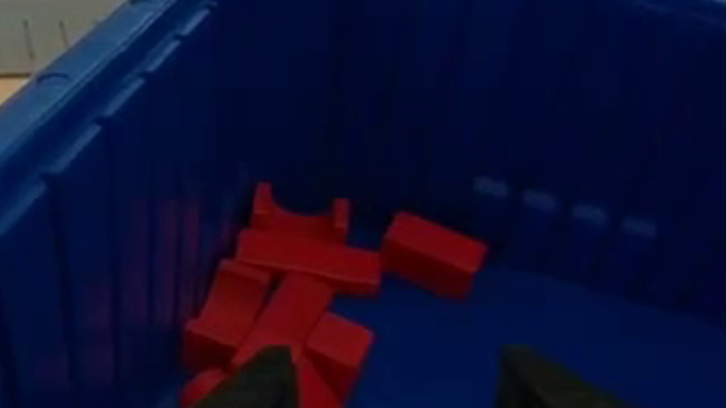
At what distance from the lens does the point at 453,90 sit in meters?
0.355

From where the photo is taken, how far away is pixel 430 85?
35.6cm

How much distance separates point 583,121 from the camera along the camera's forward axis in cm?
34.8

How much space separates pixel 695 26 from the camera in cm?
31.0

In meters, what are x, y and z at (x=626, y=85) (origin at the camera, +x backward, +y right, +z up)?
(-0.331, 0.115, 0.052)

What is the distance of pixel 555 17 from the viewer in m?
0.321

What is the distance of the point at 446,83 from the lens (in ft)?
1.162

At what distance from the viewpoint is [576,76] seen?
334 mm

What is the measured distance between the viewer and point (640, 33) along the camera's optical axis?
0.316 m

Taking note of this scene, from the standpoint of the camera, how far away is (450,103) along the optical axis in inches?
14.16
